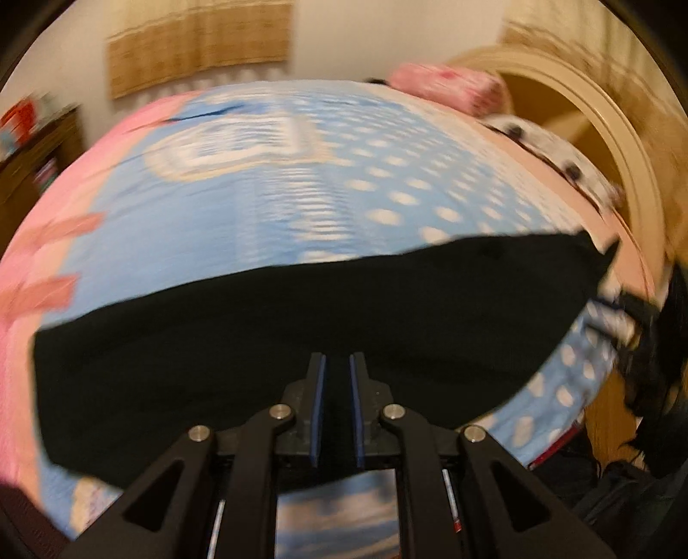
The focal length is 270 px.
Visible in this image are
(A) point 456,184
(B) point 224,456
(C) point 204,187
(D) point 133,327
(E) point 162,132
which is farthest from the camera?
(E) point 162,132

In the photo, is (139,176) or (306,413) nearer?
(306,413)

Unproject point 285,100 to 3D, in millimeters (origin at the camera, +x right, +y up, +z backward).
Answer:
(-152, 586, -628)

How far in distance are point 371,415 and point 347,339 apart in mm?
100

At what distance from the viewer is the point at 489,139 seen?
0.639 metres

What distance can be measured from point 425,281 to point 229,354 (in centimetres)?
16.0

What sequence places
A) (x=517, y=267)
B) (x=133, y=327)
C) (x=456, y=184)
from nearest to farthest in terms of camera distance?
(x=133, y=327), (x=517, y=267), (x=456, y=184)

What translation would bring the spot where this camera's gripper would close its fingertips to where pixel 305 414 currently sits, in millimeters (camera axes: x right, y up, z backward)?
(-10, -3, 54)

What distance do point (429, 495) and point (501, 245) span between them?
0.293m

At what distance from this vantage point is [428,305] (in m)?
0.197

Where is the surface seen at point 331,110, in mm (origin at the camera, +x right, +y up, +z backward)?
(-13, 481, -566)

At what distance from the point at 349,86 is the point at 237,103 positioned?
630 millimetres

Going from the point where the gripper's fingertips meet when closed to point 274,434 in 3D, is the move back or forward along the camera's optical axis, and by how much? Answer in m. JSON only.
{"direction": "back", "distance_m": 0.065}

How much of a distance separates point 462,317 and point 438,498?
0.175 m

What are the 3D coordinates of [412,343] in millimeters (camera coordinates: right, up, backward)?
(53, -35, -178)

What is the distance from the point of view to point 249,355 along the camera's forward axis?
0.160 m

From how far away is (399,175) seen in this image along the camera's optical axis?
35.7 cm

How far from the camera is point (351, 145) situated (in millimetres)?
412

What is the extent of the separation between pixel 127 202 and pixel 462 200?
1.584 feet

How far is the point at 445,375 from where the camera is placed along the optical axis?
6.77 inches

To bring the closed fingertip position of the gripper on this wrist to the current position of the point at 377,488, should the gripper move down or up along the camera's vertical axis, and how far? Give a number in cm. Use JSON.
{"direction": "down", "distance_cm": 9.6}

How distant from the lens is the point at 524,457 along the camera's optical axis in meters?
0.154

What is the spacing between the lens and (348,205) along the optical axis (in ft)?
0.965

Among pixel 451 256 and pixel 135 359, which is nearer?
pixel 135 359

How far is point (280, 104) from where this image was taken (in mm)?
587

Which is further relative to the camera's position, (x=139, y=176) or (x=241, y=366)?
(x=139, y=176)

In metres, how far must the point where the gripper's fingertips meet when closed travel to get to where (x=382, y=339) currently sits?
0.057
